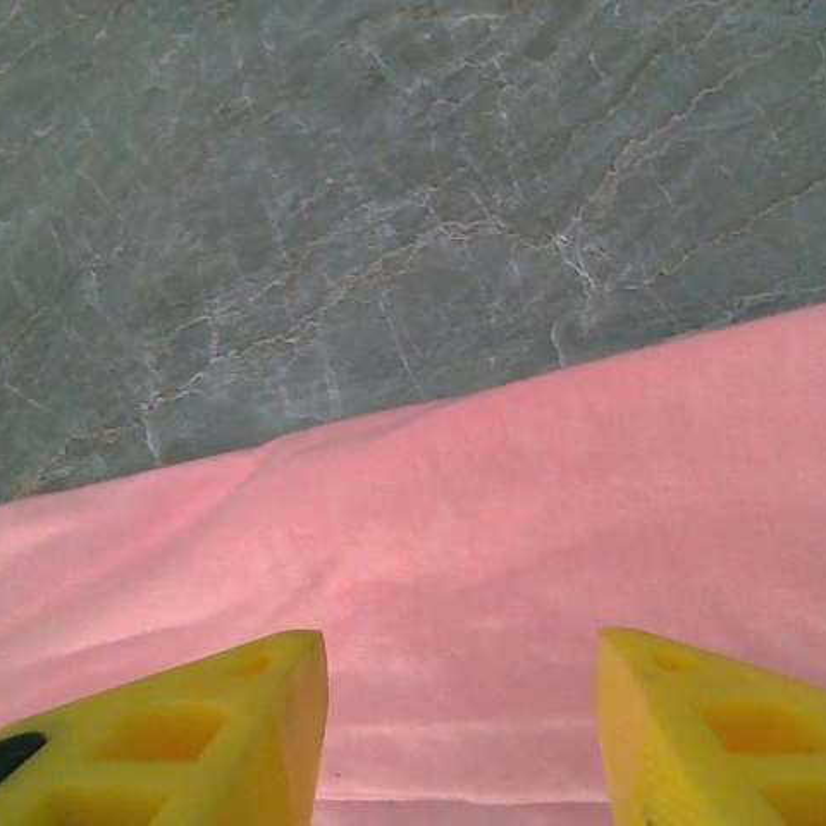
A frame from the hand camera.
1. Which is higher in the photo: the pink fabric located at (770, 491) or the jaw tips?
The pink fabric located at (770, 491)
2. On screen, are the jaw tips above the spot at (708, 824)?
Yep
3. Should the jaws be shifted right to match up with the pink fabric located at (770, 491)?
Yep
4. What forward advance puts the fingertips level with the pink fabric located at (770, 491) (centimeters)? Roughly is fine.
5
